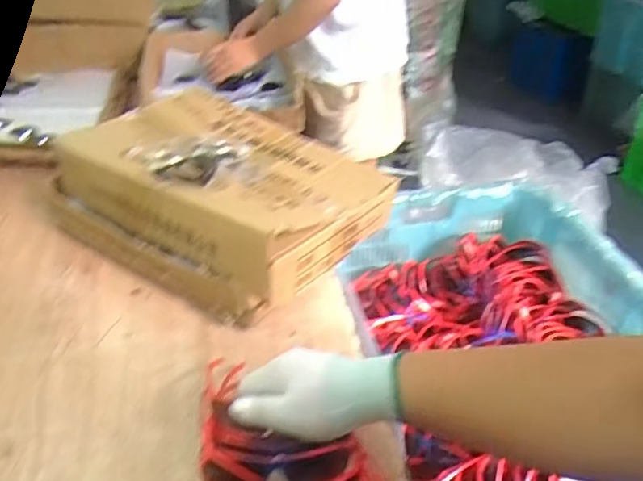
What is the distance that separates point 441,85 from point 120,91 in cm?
138.6

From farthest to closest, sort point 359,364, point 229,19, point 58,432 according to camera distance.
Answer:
point 229,19 → point 58,432 → point 359,364

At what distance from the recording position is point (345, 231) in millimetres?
757

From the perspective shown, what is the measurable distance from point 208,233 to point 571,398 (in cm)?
41.6

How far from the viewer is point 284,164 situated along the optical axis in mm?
809

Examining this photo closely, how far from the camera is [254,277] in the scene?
2.008 feet

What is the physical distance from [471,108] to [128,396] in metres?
2.401

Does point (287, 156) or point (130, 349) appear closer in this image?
point (130, 349)

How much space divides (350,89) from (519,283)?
22.86 inches

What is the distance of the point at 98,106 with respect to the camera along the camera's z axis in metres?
1.081

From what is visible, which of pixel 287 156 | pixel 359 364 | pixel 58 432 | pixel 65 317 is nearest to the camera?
pixel 359 364

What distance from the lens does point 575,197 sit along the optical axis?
61.84 inches

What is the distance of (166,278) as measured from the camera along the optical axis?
70.2 cm

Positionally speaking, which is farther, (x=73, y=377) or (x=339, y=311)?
(x=339, y=311)

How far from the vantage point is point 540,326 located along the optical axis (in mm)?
868

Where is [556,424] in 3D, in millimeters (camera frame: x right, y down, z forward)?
(162, 127, 378)

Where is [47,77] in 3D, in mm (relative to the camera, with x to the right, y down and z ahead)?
(-592, -351, 1184)

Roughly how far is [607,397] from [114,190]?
23.95 inches

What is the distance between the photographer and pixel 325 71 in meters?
1.210

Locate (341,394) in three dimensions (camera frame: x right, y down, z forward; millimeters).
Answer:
(16, 125, 446)

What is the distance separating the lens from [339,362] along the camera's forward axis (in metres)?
0.475

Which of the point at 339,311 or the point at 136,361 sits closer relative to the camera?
the point at 136,361

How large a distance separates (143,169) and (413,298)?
50.6 cm
